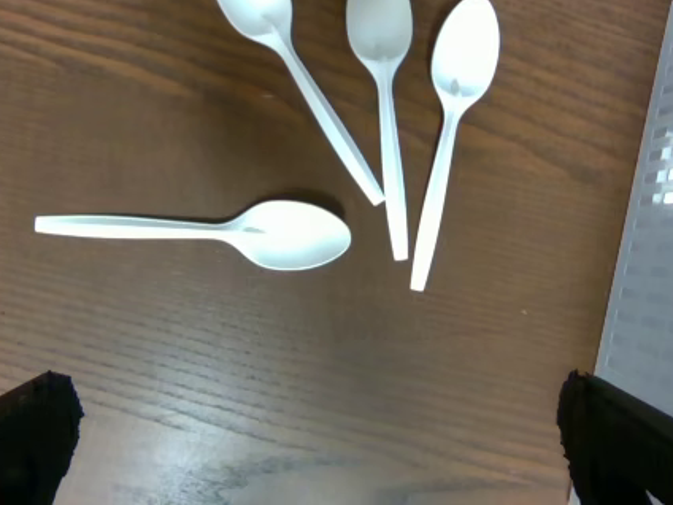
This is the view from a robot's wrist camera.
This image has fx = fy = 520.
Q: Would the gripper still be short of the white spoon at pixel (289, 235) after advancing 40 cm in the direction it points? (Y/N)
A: N.
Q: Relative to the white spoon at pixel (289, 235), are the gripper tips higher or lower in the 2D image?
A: Lower.
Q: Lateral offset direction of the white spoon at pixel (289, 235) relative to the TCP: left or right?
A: left
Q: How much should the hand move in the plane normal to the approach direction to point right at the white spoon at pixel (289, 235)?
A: Left by 1.3 cm, then down by 5.9 cm.
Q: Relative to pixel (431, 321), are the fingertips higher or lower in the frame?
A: Lower.
